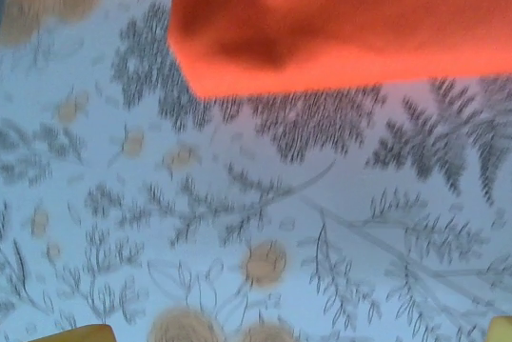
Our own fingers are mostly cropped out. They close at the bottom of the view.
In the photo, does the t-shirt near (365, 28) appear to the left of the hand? No.
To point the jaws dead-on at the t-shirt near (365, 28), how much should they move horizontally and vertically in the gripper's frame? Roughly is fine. 1in to the right and 3in up.
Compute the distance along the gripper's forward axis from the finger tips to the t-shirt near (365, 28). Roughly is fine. Around 3in.
